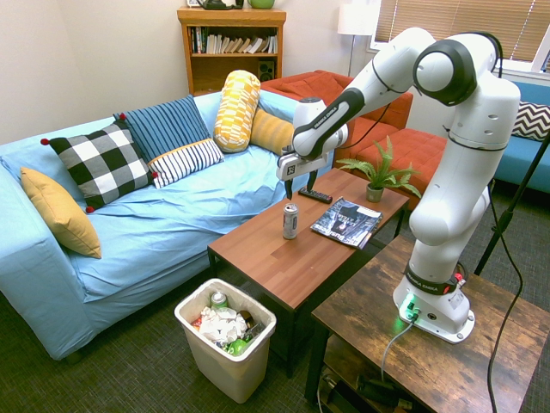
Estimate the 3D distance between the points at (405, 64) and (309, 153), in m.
0.316
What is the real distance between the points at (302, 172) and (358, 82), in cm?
39.7
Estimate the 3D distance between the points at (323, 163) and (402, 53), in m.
0.509
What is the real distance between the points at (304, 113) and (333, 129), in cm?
16.8
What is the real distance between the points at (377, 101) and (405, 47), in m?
0.129
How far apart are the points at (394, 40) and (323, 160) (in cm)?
49.1
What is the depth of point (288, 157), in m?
1.081
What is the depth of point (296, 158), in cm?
108.6
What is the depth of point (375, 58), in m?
0.767
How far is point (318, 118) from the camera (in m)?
0.873
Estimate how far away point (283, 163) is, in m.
1.073
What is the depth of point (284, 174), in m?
1.090
